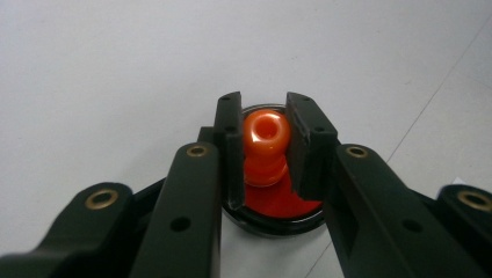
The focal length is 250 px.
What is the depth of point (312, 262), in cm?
11.0
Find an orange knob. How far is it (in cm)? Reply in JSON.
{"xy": [267, 130], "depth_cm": 10.0}
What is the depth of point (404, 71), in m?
0.179
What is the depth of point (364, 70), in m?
0.176
